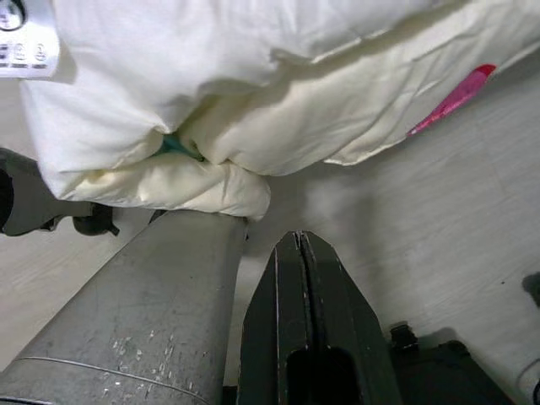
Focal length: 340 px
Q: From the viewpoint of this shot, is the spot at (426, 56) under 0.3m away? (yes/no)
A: Yes
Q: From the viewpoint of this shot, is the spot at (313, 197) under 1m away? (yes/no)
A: Yes
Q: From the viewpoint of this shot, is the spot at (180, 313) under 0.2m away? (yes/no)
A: Yes
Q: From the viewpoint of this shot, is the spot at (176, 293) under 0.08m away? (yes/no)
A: No
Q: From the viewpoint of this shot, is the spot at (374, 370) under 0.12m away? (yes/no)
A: Yes
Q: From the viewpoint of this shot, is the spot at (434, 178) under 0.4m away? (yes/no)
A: No
